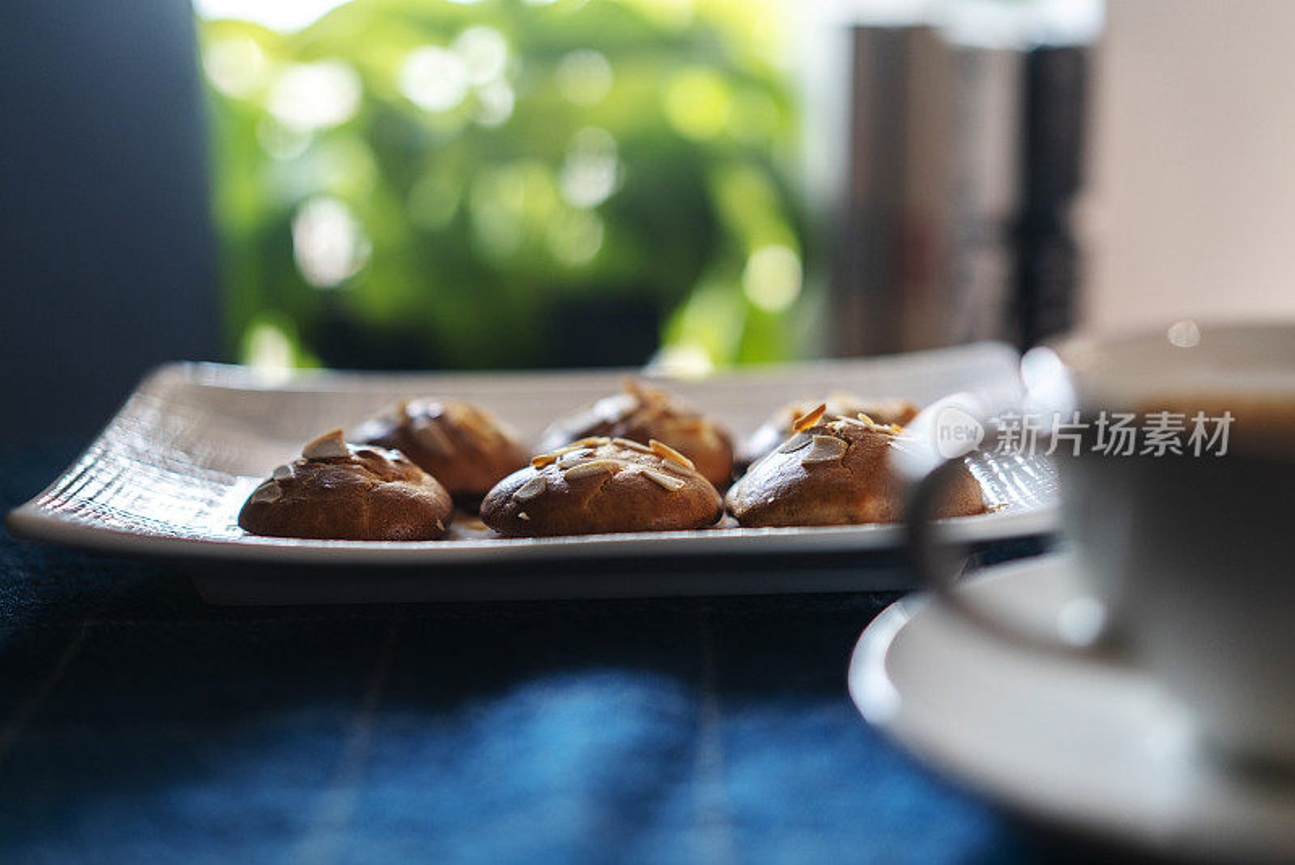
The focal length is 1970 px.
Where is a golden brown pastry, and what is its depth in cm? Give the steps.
Position in the image: (837, 478)
Edge pixels: (734, 485), (973, 478)
Apparent size = √((973 - 734)² + (485 - 478)²) = 239 px
Actual size ≈ 5.3 cm
Depth = focal length × actual size / apparent size = 1970 × 5.3 / 239 = 43.7 cm
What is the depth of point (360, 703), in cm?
34.4
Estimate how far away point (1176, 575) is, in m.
0.29
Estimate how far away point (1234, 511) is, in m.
0.29
